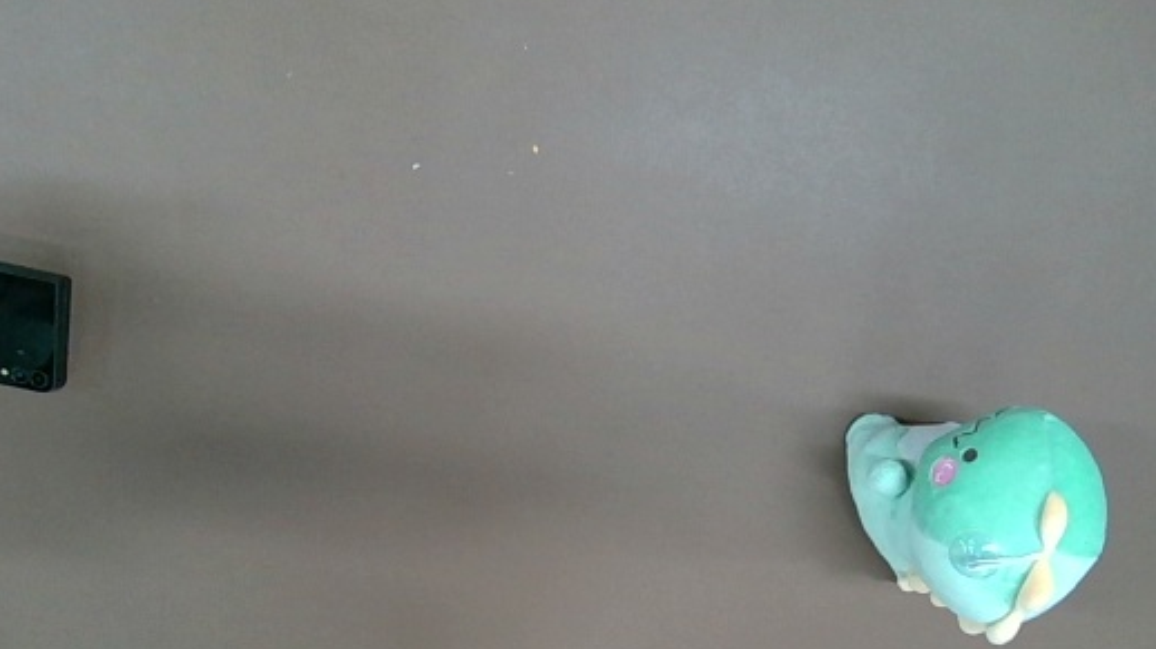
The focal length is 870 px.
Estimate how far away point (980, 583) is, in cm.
47.0
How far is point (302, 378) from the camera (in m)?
0.618
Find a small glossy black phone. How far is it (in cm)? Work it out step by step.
Pixel: (10, 308)
Edges: (6, 385), (13, 267)
Apparent span = sqrt((13 - 6)**2 + (385 - 267)**2) = 118 px
Real span ~ 8.5 cm
Depth = focal length * real span / apparent span = 870 * 8.5 / 118 = 62.7 cm
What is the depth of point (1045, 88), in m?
0.556
